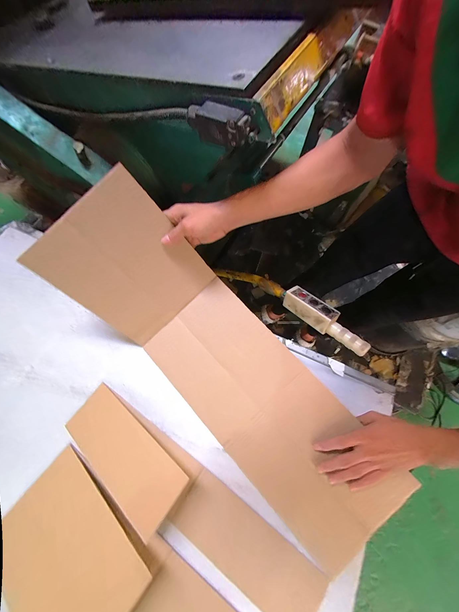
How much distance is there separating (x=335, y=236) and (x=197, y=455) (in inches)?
55.00

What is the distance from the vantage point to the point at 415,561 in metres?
0.982

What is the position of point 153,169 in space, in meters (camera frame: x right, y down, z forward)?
(-0.199, -0.357, 0.577)

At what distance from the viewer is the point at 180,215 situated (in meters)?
0.377

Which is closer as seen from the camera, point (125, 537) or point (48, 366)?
point (125, 537)

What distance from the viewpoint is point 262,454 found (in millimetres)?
403

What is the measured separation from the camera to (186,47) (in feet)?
1.185

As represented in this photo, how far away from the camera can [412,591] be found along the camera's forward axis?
92.9cm

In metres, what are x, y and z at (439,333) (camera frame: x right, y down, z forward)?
(0.754, 0.104, 0.779)

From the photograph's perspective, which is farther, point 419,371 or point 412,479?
point 419,371

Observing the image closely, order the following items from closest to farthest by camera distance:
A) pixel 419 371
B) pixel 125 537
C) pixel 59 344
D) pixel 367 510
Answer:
pixel 125 537, pixel 367 510, pixel 59 344, pixel 419 371

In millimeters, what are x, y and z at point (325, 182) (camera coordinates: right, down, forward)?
(155, -198, 357)

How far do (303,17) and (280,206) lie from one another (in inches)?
9.38

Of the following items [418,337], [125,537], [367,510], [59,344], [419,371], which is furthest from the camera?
[419,371]

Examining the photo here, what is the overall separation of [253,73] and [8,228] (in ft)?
2.134

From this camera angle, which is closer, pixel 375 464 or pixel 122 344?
pixel 375 464

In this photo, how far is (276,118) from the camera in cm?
29.8

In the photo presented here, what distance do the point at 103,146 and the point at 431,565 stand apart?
2062mm

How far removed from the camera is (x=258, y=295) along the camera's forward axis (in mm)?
1213

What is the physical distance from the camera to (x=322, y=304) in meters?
0.475

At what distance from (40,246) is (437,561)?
1.934 metres

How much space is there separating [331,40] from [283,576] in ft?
2.866

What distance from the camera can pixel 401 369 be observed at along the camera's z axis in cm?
110.7
